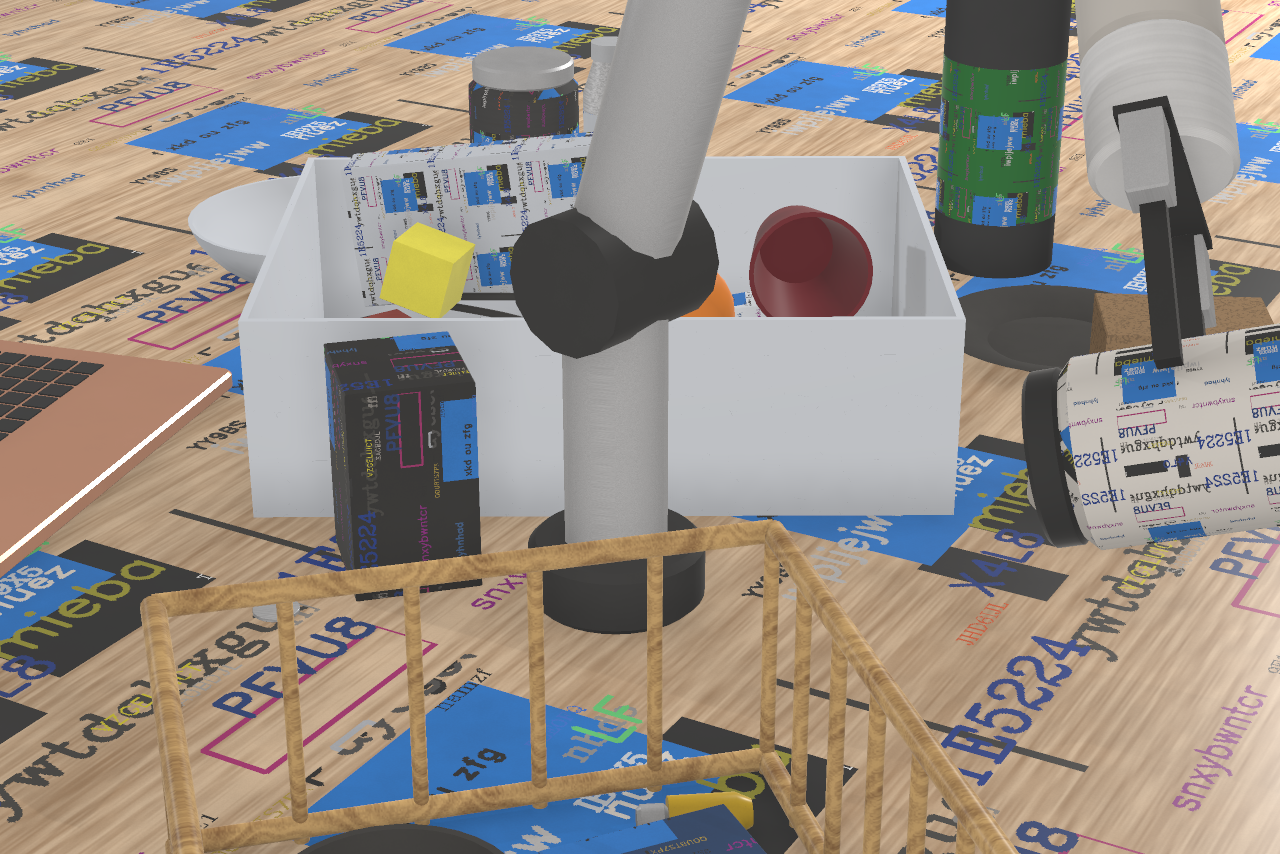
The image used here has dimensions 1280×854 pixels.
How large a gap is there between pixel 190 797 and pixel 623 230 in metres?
0.395

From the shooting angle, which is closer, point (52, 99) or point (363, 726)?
point (363, 726)

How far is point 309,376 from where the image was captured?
125.8 centimetres

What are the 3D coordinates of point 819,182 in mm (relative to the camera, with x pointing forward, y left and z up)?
(1522, -121, 164)

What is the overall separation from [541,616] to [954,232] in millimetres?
753

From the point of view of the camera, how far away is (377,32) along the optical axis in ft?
7.556

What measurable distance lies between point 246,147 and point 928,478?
2.854ft

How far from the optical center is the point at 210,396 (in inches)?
56.46

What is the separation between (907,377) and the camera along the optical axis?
126.0 centimetres

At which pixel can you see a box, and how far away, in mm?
[403, 453], 1174 mm

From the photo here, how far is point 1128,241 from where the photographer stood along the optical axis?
172.1 cm

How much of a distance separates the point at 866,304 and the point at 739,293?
11.0 centimetres

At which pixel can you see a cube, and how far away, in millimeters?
[427,271], 1398 millimeters

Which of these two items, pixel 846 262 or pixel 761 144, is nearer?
pixel 846 262

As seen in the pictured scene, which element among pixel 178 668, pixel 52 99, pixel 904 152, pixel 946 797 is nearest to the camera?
pixel 946 797

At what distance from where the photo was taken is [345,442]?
116.9 centimetres

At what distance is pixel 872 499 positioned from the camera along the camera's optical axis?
50.82 inches

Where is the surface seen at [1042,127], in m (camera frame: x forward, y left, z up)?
(1.609, -0.286, 0.213)

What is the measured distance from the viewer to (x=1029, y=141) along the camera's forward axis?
1.608 m
